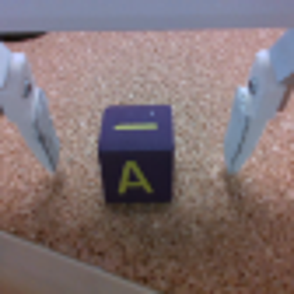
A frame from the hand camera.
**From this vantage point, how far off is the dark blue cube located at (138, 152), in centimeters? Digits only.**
16.2

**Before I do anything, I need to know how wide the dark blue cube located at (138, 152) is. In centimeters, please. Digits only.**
3.2

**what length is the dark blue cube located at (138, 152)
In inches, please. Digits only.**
1.8

